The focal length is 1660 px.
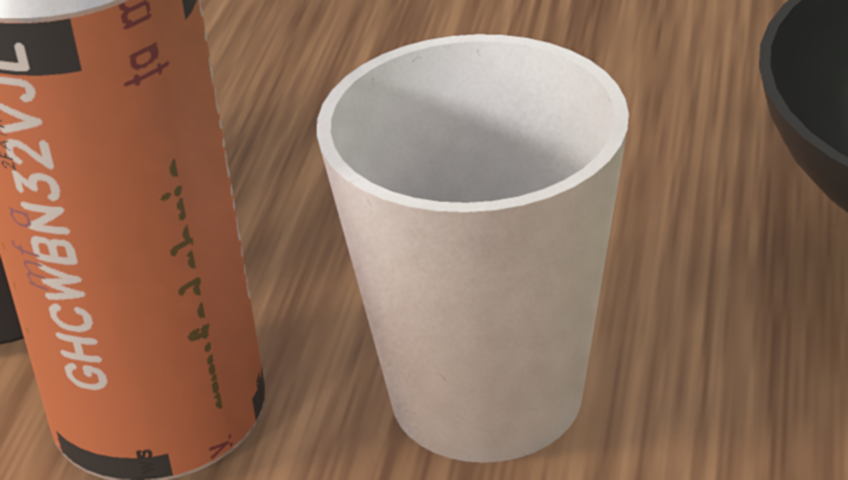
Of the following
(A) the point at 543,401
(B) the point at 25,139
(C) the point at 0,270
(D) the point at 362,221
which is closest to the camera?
(B) the point at 25,139

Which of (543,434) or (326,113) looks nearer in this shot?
(326,113)

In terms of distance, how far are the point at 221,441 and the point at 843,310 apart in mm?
162

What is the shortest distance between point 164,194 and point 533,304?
0.08 metres

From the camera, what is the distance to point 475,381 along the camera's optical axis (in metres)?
0.37

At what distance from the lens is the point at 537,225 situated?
0.34 meters

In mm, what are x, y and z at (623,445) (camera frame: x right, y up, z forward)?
(47, -49, 393)

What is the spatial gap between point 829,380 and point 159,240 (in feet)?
0.56

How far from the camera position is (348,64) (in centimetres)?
53.3

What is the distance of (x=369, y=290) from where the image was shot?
1.209 feet

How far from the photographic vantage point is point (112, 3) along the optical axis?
0.31 meters

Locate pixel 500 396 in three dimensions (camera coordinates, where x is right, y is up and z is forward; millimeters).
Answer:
(17, -35, 375)

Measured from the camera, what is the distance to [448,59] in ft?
1.26

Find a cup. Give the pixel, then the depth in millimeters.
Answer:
(478, 271), 345 millimeters

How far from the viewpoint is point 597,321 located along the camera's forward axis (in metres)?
0.43

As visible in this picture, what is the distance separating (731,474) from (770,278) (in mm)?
72

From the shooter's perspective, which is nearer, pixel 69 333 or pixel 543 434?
pixel 69 333

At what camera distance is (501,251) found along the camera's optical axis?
1.120 ft
